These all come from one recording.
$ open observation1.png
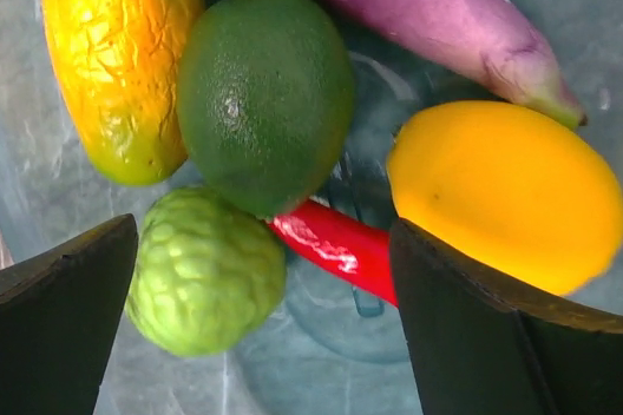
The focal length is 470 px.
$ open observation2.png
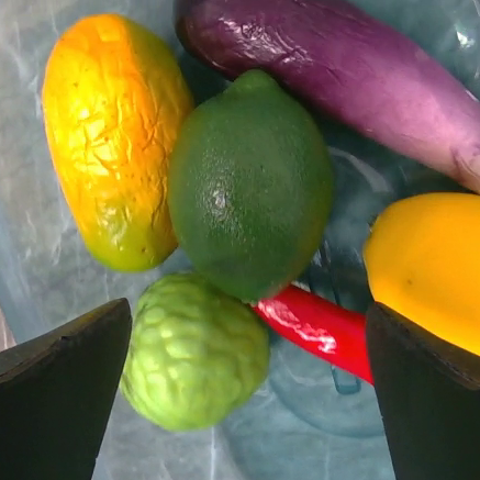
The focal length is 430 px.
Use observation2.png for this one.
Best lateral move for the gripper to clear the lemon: left.
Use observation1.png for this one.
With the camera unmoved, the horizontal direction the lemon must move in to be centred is left.
